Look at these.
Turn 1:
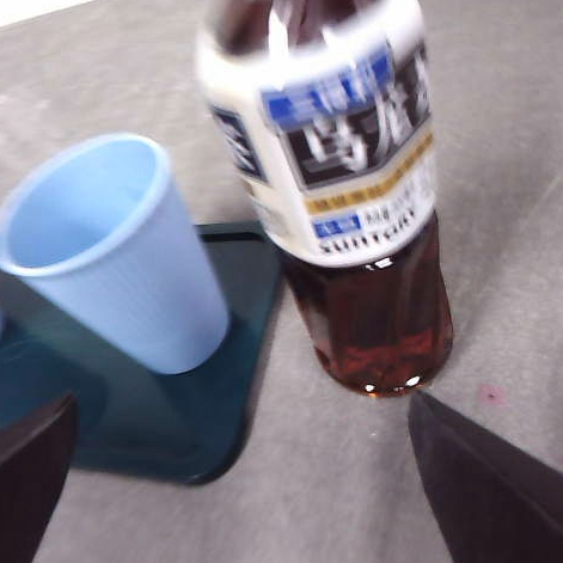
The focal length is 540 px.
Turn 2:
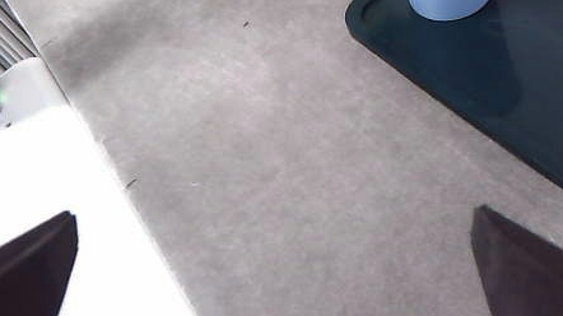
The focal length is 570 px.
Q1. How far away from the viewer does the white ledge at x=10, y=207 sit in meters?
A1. 0.433

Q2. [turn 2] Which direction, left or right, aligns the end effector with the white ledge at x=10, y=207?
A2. left

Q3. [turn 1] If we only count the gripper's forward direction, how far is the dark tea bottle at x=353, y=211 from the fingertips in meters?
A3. 0.051

